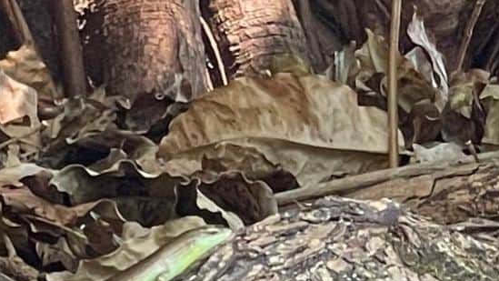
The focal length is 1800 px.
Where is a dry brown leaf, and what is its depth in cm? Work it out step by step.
Location: (280, 128)
Opposite edges: (170, 126), (386, 131)
Apparent size = √((386 − 170)² + (131 − 126)²) = 216 px
True size ≈ 13.5 cm
Depth = focal length × true size / apparent size = 1800 × 13.5 / 216 = 112.5 cm
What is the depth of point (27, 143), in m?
1.237
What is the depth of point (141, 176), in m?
1.090
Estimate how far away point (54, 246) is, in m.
1.064
